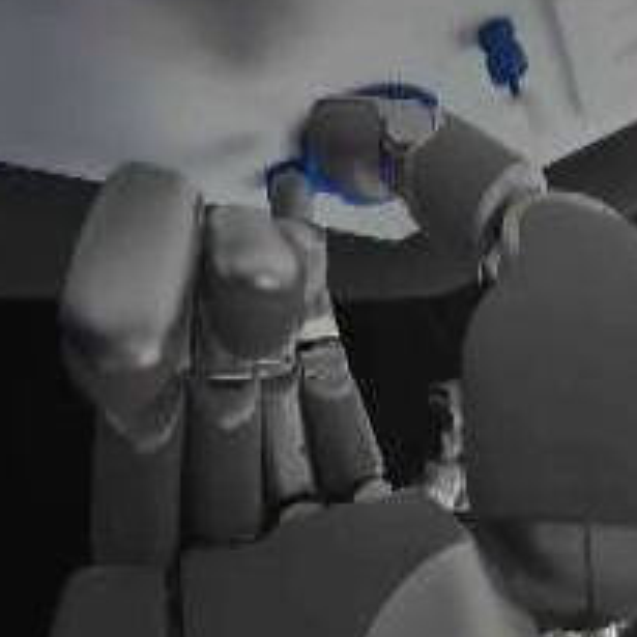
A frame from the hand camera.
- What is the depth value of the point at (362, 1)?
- 10.0 cm
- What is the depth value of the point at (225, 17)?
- 9.8 cm
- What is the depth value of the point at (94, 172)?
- 14.9 cm
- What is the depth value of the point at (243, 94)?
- 12.9 cm
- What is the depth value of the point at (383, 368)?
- 109.7 cm
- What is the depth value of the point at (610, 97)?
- 16.0 cm
